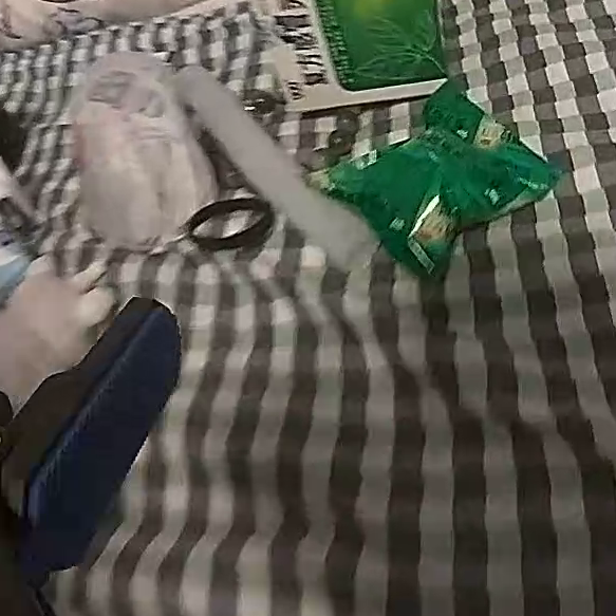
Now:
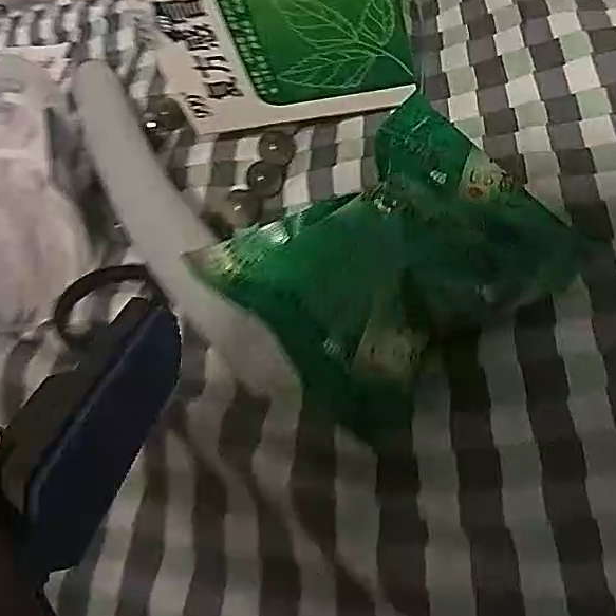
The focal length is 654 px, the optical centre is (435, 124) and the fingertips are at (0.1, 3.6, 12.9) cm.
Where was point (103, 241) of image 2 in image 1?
[216, 186]
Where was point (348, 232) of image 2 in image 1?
[407, 160]
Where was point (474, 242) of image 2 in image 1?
[485, 169]
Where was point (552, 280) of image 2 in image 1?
[534, 192]
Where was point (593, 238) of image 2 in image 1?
[560, 169]
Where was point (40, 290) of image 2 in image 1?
[165, 220]
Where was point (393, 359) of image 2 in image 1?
[435, 231]
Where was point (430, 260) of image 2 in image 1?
[457, 178]
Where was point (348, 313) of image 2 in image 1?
[407, 205]
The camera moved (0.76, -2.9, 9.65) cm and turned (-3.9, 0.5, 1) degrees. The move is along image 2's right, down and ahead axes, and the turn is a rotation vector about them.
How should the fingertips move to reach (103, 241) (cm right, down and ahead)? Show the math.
Match in image 1: (216, 186)
Lens distortion: too large to triangulate
Depth ≈ 19.9 cm
Right of the camera ≈ -11.3 cm
Down from the camera ≈ 4.0 cm
Offset = (right, down, depth) - fingertips = (-11.3, 4.0, 19.9) - (0.1, 3.6, 12.9) = (-11.4, 0.4, 7.0) cm
If I closed now, would that point be between the fingertips? no
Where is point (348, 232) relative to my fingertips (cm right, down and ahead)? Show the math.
Match in image 1: (407, 160)
Lens distortion: small
With the camera's turn undone = (407, 160) rotated by (3.9, -0.5, -1) degrees = (402, 116)
Disparity in y = 116 - 232 = -116 px
Pixels from centre = 116 - 124 = -8 px
Depth = (focal length · move down - pixels from centre · move ahead) / disparity = (654 · (-2.9) - (-8) · 9.65) / (-116) = (-1896.6 - (-77.2)) / (-116) = -1819.4 / (-116) = 15.7 cm
Right of the camera = (x - centre x) · depth / focal length = (348 - 435) · 15.7 / 654 = -2.1 cm
Down from the camera = (y - centre y) · depth / focal length = (232 - 124) · 15.7 / 654 = 2.6 cm
Offset = (right, down, depth) - fingertips = (-2.1, 2.6, 15.7) - (0.1, 3.6, 12.9) = (-2.2, -1.0, 2.8) cm
If I closed now, would that point be between the fingertips? no
